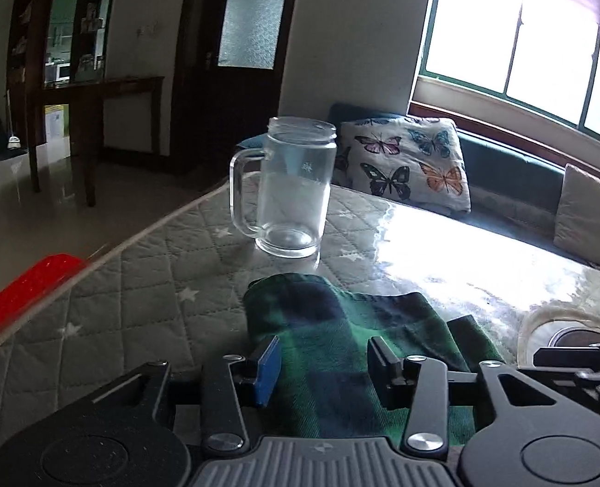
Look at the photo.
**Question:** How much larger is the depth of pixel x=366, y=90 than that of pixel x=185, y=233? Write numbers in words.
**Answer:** one hundred forty-six centimetres

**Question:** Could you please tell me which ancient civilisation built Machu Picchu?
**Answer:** The Inca civilisation.

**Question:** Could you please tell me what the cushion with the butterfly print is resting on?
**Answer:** The butterfly-print cushion is resting on the blue sofa.

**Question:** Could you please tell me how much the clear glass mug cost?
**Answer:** I'm sorry, but I can't tell the mug's price from a photo.

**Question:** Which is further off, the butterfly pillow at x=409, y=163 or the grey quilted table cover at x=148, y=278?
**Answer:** the butterfly pillow

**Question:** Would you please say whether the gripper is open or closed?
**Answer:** The gripper is open.

